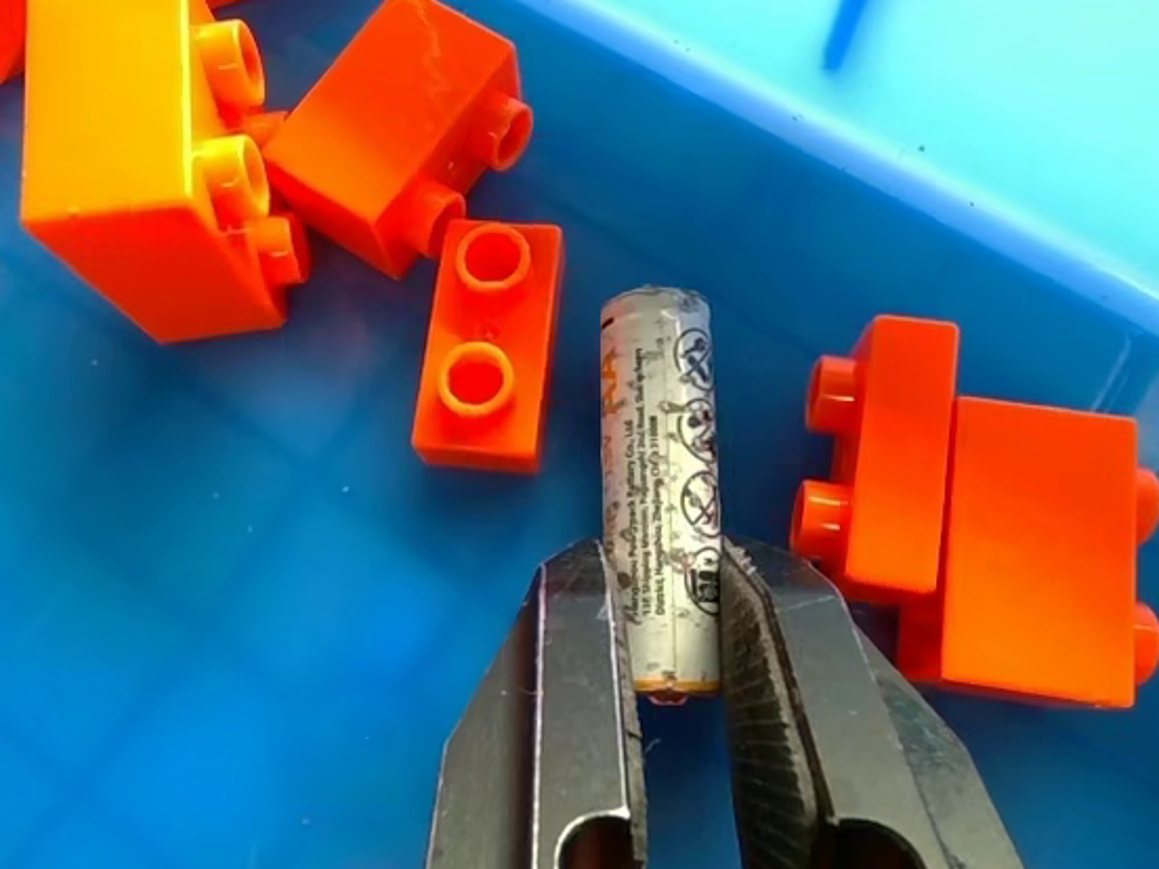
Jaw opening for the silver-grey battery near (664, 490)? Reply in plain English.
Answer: Just about 1.3 cm.
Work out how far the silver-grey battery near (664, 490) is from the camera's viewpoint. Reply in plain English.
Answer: About 9.6 cm from the camera.
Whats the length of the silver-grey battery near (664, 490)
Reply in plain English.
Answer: 4.9 cm.
